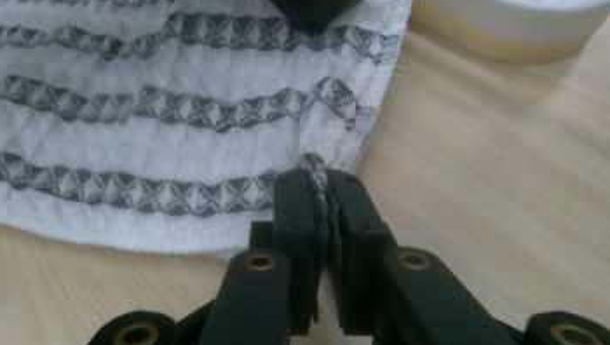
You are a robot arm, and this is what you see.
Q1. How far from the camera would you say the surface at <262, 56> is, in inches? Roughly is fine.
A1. 6

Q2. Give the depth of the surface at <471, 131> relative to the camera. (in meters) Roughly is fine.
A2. 0.15

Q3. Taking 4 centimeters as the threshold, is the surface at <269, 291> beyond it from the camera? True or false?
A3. True.

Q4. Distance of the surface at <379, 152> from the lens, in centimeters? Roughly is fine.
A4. 14

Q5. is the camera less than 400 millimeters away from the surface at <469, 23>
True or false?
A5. True.

